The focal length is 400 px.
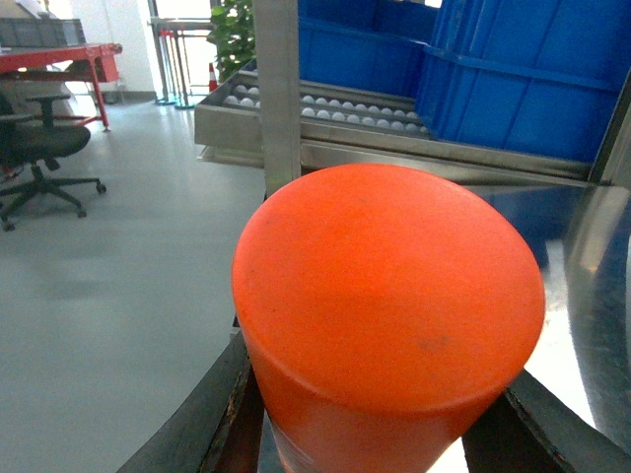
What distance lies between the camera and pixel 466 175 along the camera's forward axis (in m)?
0.752

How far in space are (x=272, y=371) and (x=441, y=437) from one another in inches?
1.22

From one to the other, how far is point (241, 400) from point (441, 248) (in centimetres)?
4.5

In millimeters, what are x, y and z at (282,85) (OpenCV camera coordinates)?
(-66, -257, 637)

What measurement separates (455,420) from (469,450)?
32mm

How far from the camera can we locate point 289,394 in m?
0.064

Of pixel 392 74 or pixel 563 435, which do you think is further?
pixel 392 74

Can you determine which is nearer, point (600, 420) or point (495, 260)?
point (495, 260)

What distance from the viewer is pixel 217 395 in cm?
7.1

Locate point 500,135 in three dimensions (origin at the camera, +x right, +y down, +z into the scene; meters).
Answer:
(0.356, -0.220, 0.795)

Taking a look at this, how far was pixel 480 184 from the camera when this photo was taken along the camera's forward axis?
2.486 ft

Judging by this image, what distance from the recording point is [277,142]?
2.262 feet

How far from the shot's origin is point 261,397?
0.081 m

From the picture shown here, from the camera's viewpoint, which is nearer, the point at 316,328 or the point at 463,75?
the point at 316,328

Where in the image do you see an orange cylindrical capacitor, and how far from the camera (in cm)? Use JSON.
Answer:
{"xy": [389, 296], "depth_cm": 6.1}

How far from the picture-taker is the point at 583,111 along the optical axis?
76.1 cm

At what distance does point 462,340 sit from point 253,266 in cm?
3.4

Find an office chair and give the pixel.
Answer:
[38,148]

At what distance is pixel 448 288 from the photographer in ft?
0.204
